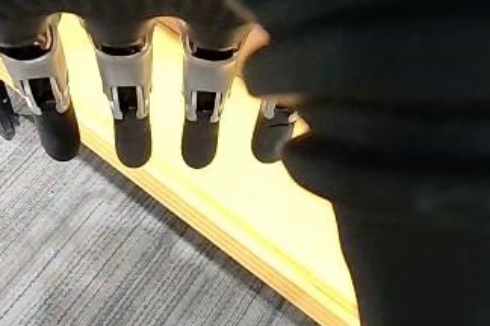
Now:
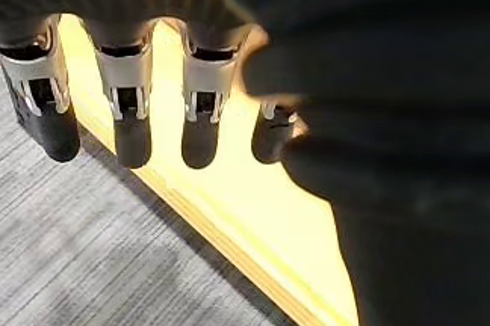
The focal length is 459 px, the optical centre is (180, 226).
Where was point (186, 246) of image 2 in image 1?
[170, 233]
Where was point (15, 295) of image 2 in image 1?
out of view
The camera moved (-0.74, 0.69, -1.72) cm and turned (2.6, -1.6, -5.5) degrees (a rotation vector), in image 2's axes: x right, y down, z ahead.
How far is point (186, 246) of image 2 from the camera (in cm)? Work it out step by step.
Same point in image 1: (170, 233)
Lens distortion: small
With the camera's turn undone = (170, 233) rotated by (-2.6, 1.6, 5.5) degrees = (181, 253)
Shift in y = 253 − 246 = 7 px, too small to triangulate
Depth by eye ≈ 65.4 cm
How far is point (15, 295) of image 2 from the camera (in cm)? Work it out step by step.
Same point in image 1: out of view, so can't triangulate
Depth by eye ≈ 61.1 cm
